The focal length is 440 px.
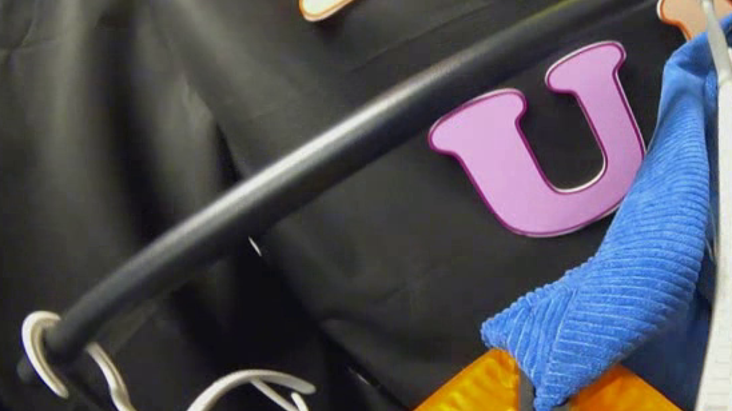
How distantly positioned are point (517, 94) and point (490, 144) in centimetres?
8.7

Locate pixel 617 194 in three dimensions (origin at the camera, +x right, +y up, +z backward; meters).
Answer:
(0.365, 0.012, -0.547)

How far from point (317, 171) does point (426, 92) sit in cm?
4.1

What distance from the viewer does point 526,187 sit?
0.56 metres

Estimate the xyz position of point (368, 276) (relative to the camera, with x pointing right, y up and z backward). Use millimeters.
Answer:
(-2, -118, -626)

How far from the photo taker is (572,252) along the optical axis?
58.1 cm

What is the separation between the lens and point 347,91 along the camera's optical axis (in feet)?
1.83

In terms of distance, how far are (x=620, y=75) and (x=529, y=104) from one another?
5.72 inches

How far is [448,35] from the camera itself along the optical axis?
515mm

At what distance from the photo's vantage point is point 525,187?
0.56m

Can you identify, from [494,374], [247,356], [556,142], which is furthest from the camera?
[556,142]

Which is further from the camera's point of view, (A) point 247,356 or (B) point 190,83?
(B) point 190,83

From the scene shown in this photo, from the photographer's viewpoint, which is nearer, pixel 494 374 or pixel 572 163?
pixel 494 374

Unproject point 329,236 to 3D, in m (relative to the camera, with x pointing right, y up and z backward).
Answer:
(-0.055, -0.051, -0.615)

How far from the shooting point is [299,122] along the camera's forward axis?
1.903 ft

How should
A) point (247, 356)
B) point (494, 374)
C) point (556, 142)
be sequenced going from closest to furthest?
point (494, 374) < point (247, 356) < point (556, 142)

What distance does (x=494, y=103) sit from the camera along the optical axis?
534mm

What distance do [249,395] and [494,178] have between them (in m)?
0.45

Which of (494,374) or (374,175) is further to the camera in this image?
(374,175)

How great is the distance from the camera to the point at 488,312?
625 millimetres

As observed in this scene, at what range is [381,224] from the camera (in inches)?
23.75

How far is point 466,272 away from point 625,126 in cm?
34.1

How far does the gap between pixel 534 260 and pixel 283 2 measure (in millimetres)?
561
